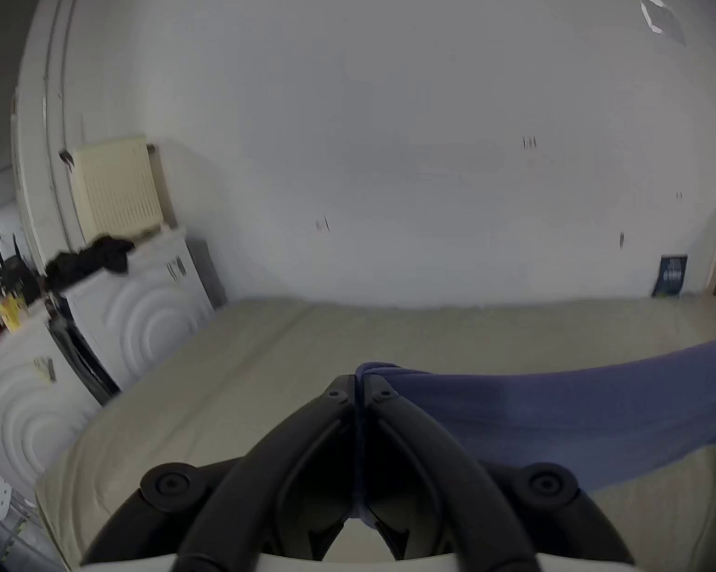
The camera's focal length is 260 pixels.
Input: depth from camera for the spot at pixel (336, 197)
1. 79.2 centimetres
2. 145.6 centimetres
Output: 1
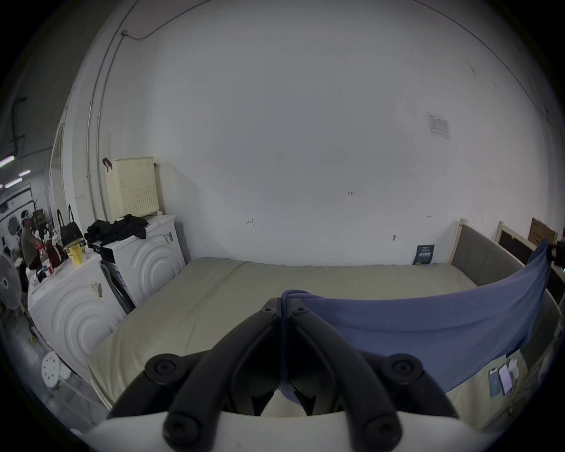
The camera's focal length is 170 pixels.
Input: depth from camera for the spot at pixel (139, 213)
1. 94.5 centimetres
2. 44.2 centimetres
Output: 1
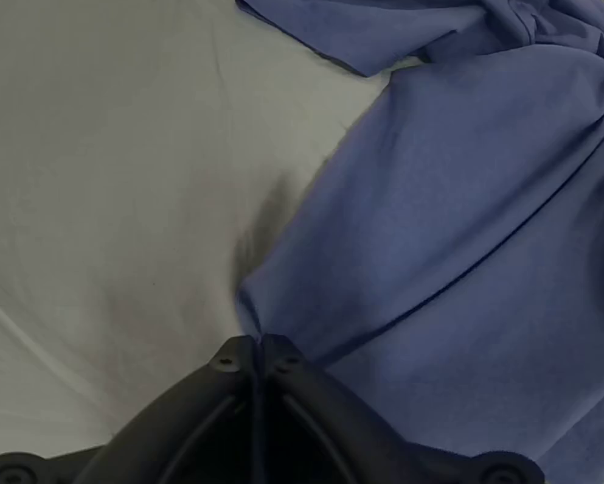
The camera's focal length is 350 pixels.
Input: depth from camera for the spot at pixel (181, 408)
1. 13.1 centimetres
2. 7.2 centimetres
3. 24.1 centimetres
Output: 2
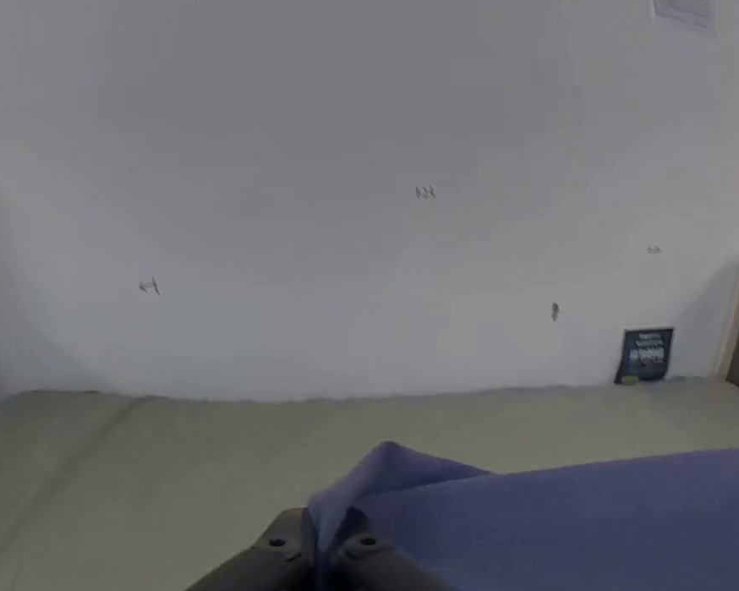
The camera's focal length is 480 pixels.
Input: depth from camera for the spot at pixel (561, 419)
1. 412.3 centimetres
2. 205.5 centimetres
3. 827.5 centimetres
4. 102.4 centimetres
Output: 4
